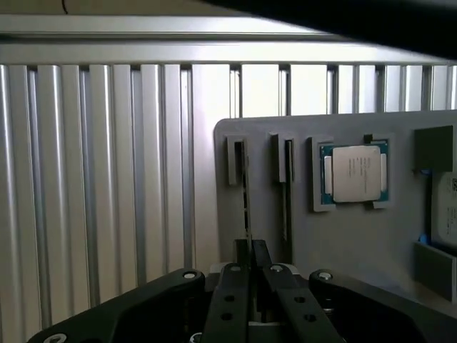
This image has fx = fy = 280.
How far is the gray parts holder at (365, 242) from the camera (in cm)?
23.1
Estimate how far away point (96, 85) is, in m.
0.223
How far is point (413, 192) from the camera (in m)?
0.229
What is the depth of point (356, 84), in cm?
23.2
